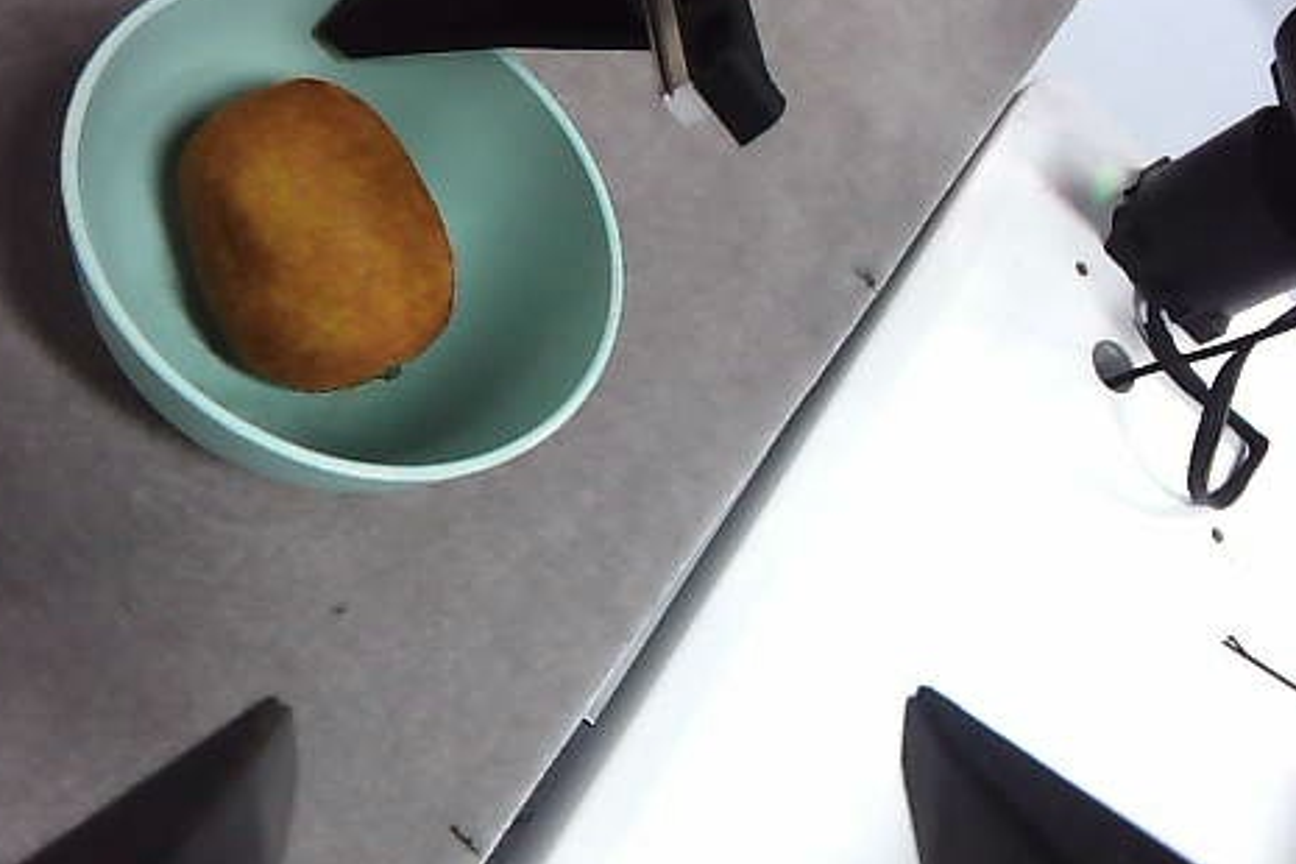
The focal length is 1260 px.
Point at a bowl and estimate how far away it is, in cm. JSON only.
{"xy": [511, 174], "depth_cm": 30.9}
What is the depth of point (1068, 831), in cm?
9.2
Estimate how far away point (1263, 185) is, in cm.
41.1
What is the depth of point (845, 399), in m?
0.389
